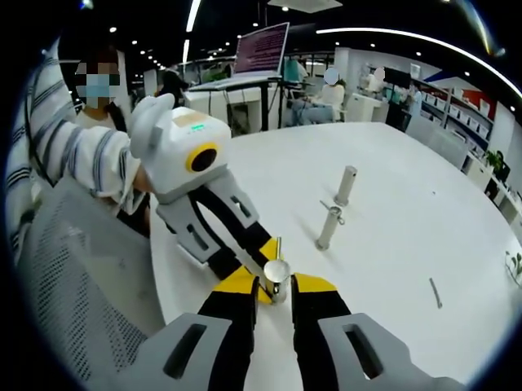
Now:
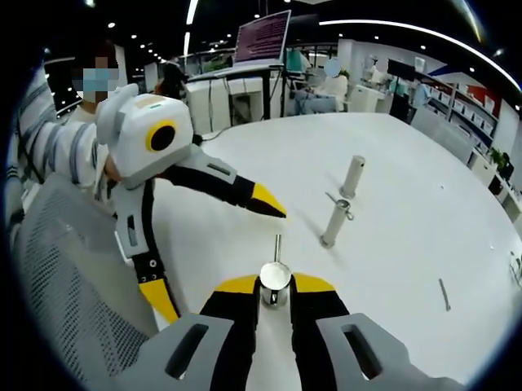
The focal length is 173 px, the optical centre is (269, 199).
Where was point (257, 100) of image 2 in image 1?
[255, 109]
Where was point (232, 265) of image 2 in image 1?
hidden
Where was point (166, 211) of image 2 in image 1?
hidden
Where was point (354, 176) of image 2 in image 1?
[347, 185]
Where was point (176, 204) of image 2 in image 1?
hidden
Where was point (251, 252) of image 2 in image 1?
hidden
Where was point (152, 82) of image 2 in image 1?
[151, 89]
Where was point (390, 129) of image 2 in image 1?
[384, 138]
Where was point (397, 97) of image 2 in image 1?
[393, 104]
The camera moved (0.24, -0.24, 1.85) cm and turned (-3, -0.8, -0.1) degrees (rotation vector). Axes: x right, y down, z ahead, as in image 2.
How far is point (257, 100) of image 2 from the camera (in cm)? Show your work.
Same point in image 1: (255, 109)
Lens distortion: too large to triangulate
Estimated depth ≈ 188.1 cm
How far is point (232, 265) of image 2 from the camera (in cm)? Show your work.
Same point in image 1: hidden, so can't triangulate
Estimated depth ≈ 17.0 cm
